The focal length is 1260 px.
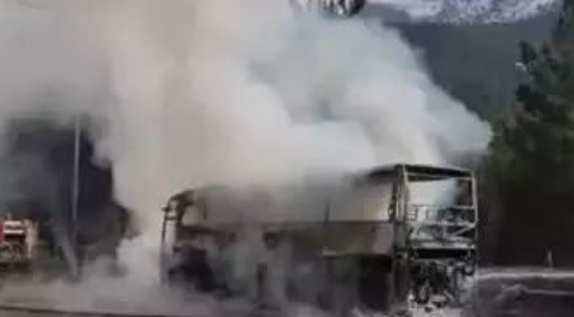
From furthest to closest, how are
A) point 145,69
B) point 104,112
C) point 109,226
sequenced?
1. point 109,226
2. point 104,112
3. point 145,69

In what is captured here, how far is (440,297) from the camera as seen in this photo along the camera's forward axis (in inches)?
838

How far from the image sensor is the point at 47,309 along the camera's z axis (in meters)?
23.1

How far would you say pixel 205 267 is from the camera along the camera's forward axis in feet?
82.4

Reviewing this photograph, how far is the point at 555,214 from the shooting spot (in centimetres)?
3466

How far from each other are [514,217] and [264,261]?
13809 millimetres

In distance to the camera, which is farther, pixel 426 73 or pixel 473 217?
pixel 426 73

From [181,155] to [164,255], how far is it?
241 centimetres

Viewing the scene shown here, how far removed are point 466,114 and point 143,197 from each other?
31.7 ft

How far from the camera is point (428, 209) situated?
22.2 meters

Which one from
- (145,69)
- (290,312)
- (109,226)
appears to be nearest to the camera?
(290,312)

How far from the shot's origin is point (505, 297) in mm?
23579

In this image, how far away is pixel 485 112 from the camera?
53.2 m

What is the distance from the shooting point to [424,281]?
2115cm

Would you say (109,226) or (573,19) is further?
(109,226)

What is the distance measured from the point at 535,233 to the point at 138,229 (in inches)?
466

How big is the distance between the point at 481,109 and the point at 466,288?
35.9 m

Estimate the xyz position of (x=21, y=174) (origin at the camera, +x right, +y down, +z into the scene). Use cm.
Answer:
(-1232, 76, 5879)

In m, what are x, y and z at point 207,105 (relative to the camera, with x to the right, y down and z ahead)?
(-1.64, -1.09, 26.18)

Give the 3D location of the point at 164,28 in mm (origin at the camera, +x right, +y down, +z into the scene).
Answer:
(-2459, -2614, 25497)

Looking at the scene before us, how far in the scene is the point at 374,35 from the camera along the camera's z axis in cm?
3165

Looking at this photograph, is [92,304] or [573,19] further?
[573,19]

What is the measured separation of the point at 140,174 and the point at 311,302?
24.4 feet
